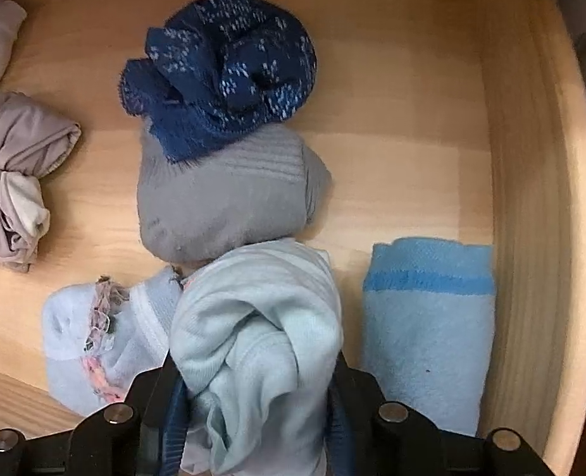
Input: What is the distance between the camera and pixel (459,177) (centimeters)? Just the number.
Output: 18.1
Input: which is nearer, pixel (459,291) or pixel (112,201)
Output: pixel (459,291)
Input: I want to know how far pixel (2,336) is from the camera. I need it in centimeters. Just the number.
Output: 18.4
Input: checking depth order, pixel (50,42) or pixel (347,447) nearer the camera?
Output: pixel (347,447)
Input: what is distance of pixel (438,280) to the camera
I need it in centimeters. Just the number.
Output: 12.9
